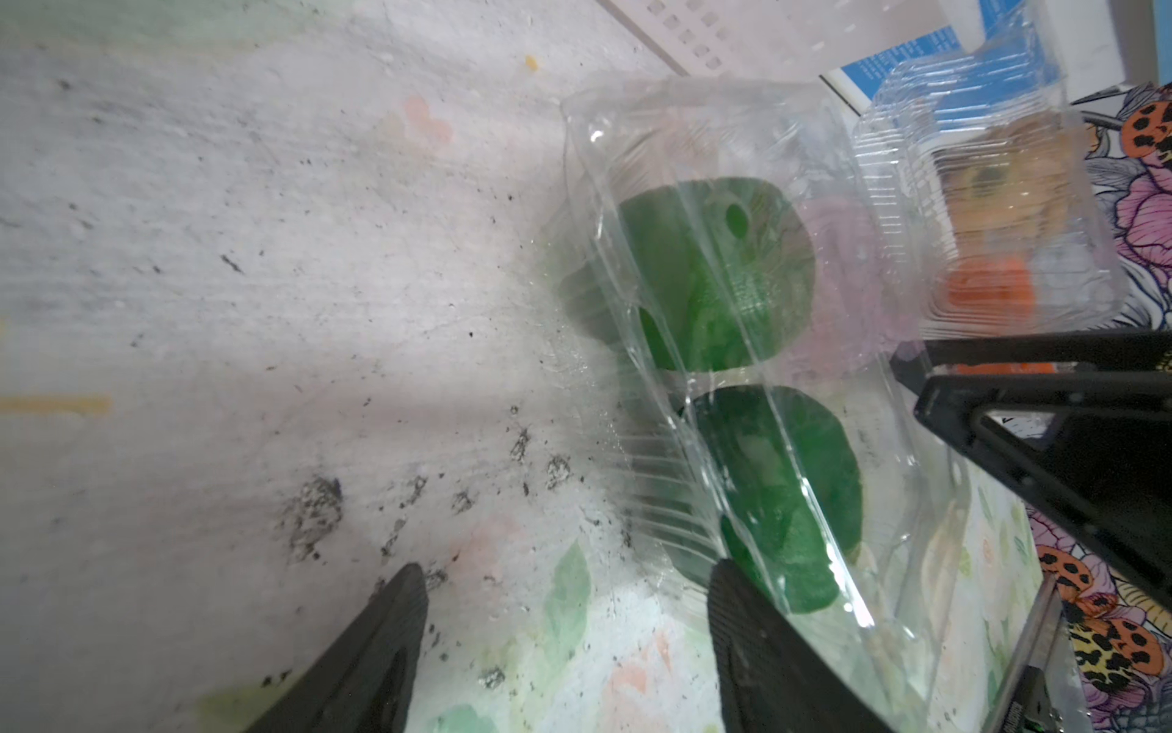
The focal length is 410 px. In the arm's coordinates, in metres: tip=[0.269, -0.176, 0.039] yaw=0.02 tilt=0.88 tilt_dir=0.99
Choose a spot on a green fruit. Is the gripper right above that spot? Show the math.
Green fruit: pixel (705, 329)
Spot straight below the gripper: (508, 556)
Offset right in the image ≈ 0.041 m
Offset up in the image ≈ 0.062 m
Image right, in the arm's axes = (cos(yaw), sin(yaw)) = (cos(0.02), sin(0.02)) = (1.000, 0.020)
Image up, in the arm's axes = (-sin(yaw), cos(yaw)) = (-0.020, 1.000)
Move = offset right × image right + offset up × image up = 0.041 × (1.000, 0.020) + 0.062 × (-0.020, 1.000) = (0.040, 0.063) m
Goal = tip + move = (0.269, -0.176) + (0.040, 0.063) = (0.309, -0.113) m
Distance to move = √(0.040² + 0.063²) = 0.075 m
Lined up (within 0.02 m)? 0.075 ≥ 0.02, so no
